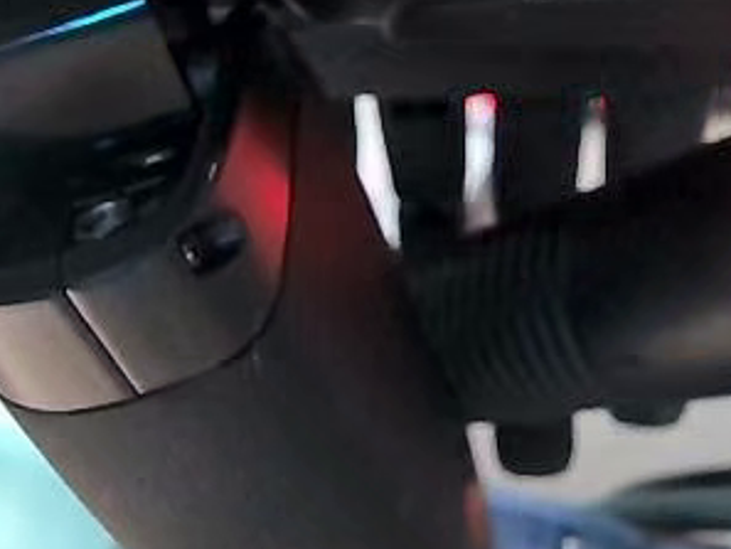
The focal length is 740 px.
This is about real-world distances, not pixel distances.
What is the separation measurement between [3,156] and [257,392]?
2.6 cm

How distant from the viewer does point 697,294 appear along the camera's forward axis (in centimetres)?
7.5

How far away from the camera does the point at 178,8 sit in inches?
2.21

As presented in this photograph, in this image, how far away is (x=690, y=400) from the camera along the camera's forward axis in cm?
8.2

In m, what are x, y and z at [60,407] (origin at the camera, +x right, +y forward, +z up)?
(-0.025, 0.062, -0.011)

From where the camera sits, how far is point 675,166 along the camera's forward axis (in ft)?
0.280

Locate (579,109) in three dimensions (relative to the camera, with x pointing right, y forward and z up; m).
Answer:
(0.036, 0.123, 0.027)

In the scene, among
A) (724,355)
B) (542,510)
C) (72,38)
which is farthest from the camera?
(542,510)

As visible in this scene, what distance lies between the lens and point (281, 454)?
0.065 metres

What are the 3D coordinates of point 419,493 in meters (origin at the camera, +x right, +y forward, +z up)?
(0.006, 0.075, -0.023)

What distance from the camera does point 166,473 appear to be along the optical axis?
66mm

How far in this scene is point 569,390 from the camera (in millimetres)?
83

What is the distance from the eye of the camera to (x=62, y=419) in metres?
0.063

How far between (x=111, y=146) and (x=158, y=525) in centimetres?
3.5

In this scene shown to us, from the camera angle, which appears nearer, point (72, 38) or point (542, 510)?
point (72, 38)

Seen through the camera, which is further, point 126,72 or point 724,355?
point 724,355

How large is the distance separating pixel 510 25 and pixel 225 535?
0.171 ft

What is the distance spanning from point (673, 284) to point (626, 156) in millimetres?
49

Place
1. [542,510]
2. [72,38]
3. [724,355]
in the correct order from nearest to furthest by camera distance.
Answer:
[72,38]
[724,355]
[542,510]

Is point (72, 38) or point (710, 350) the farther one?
point (710, 350)

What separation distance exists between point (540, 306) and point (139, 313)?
45 mm

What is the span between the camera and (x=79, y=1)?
0.054 m

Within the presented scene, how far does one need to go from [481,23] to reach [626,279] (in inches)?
1.37
